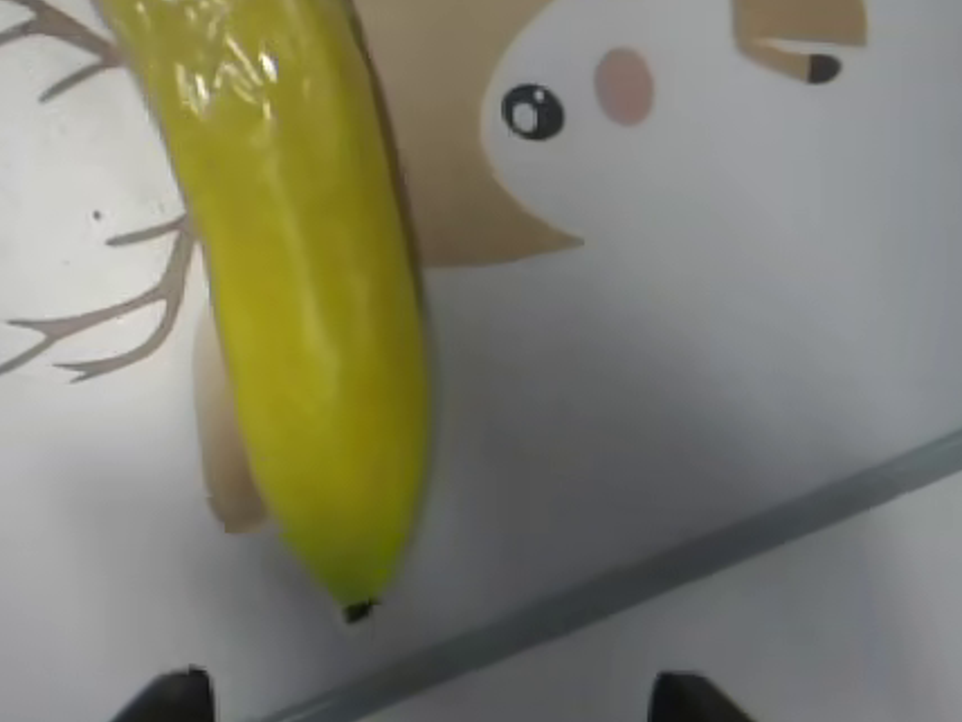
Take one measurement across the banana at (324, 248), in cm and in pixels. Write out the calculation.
Physical span ≈ 3.2 cm
Edge pixels: (213, 288), (404, 220)
Span in the image = √((404 - 213)² + (288 - 220)²) = 203 px
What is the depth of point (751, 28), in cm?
19.7
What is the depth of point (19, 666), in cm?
20.5
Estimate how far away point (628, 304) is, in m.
0.204
